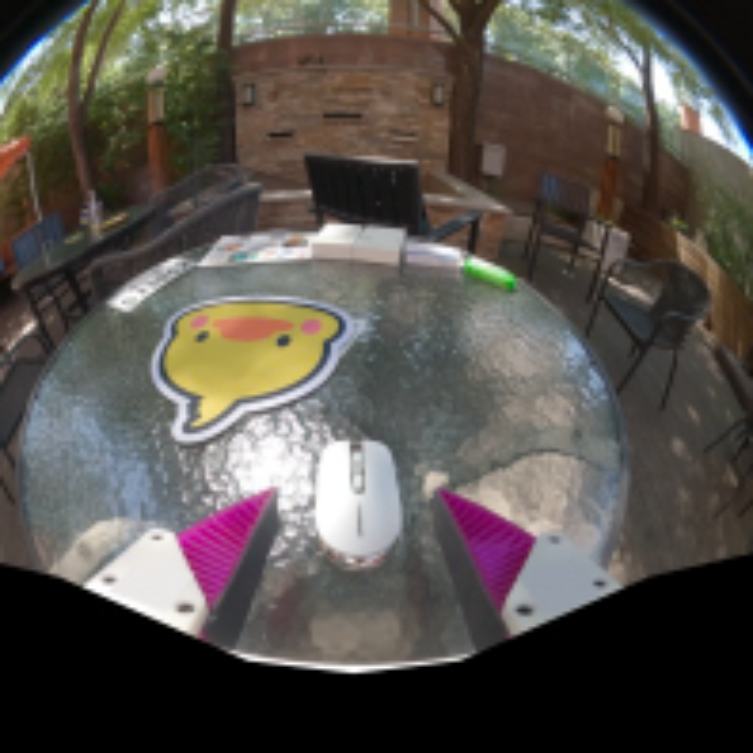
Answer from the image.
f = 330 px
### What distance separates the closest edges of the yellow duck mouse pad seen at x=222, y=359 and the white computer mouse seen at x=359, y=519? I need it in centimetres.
8

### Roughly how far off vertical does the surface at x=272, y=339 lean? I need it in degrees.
90

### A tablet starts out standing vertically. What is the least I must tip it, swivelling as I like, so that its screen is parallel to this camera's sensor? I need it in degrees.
43

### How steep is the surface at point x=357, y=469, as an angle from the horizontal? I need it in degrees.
6

